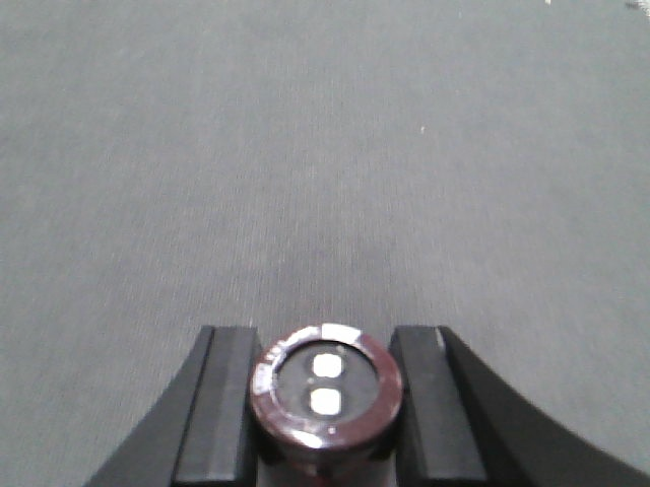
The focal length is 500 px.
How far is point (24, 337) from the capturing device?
0.956ft

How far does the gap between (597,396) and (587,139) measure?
0.227 metres

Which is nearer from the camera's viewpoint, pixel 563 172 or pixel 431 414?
pixel 431 414

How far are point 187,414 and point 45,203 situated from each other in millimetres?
321

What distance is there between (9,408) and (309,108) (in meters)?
0.297

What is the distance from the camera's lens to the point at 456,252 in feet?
1.138

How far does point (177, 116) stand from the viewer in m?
0.409

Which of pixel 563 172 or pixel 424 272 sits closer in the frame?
pixel 424 272

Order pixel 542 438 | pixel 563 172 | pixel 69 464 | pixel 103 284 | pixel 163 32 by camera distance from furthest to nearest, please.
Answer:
pixel 163 32 → pixel 563 172 → pixel 103 284 → pixel 69 464 → pixel 542 438

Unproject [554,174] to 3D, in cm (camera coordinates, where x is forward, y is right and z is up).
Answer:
(39.9, 18.2, 4.2)

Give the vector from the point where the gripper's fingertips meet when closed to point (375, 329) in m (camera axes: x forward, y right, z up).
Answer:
(0.187, 0.031, -0.033)

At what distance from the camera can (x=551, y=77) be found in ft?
1.556

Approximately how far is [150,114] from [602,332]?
0.367 m

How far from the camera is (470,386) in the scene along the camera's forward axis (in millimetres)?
85

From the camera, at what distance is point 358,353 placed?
10.0cm

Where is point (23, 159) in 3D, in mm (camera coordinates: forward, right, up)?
(370, -222, 49)

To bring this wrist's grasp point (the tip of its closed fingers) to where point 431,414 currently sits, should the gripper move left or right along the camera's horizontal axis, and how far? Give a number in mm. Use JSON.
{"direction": "right", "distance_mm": 18}

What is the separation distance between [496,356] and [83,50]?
16.68 inches

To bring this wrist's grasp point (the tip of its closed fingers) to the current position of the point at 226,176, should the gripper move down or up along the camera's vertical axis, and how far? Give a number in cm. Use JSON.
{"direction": "up", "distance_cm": 6.8}

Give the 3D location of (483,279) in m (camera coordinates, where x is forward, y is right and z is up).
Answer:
(0.336, 0.107, -0.036)

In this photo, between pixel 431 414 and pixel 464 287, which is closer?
pixel 431 414

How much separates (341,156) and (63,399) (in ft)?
0.809

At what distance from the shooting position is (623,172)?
406 millimetres

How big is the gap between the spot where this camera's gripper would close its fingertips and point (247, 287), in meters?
0.205

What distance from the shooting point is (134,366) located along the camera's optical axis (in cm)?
28.5

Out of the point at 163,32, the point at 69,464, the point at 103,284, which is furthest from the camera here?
the point at 163,32

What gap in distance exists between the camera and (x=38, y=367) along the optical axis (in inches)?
11.07
